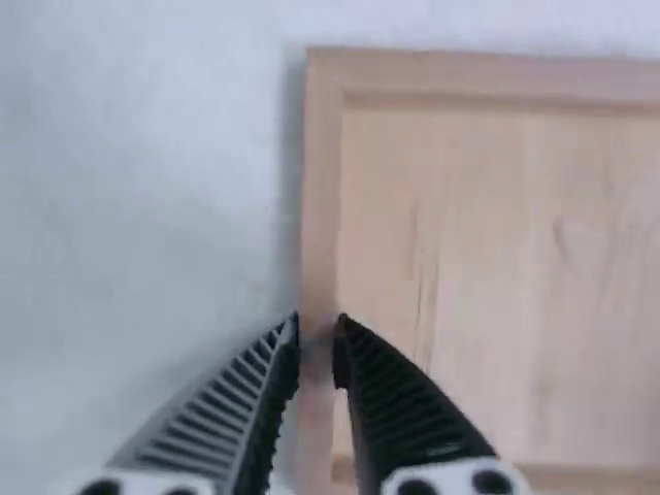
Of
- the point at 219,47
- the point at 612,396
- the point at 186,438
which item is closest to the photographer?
the point at 186,438

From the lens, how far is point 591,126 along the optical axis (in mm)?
121

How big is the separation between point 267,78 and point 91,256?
0.062m

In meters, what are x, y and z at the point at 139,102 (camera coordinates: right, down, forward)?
(-0.046, -0.035, 0.113)

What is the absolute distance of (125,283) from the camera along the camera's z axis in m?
0.118

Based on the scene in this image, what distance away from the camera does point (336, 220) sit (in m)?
0.115

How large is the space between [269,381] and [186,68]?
0.076 meters

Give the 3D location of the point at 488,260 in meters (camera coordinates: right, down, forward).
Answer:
(0.043, 0.003, 0.126)

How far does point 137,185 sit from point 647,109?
0.426 feet

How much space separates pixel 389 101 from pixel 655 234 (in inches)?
3.21

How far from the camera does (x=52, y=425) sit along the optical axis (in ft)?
0.400

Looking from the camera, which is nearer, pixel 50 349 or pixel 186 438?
pixel 186 438

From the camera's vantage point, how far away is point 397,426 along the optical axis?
0.088 meters

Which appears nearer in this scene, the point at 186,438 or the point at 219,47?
the point at 186,438

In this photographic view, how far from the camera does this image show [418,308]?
12.8cm

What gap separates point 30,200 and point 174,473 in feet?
0.256

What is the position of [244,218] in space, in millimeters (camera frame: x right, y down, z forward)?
(-22, -8, 119)

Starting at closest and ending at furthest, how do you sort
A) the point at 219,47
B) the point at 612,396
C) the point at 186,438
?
the point at 186,438 → the point at 219,47 → the point at 612,396

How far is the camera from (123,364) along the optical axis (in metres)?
0.121

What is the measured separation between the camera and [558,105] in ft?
0.387

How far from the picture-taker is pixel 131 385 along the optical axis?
122 mm

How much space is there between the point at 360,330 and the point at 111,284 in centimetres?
6.4
